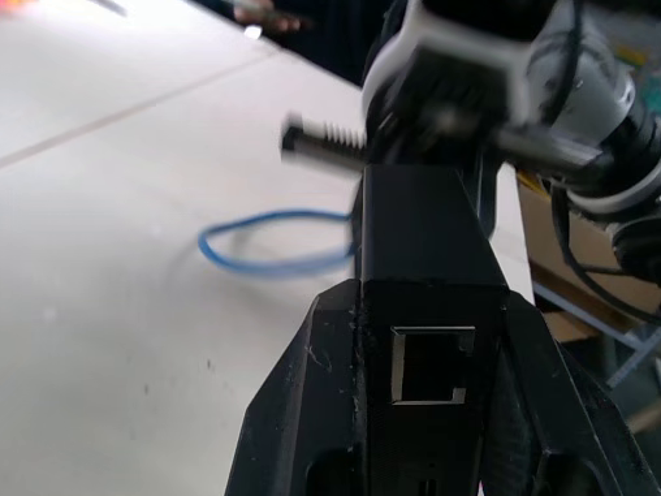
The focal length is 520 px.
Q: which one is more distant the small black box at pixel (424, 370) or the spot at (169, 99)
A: the spot at (169, 99)
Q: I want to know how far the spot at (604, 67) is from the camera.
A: 23 cm
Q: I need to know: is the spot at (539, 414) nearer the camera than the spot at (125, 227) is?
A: yes
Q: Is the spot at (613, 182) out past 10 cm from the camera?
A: yes
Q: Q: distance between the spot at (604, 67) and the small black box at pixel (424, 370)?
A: 22 cm
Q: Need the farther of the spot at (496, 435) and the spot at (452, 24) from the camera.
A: the spot at (452, 24)
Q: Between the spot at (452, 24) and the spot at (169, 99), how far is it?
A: 37 cm
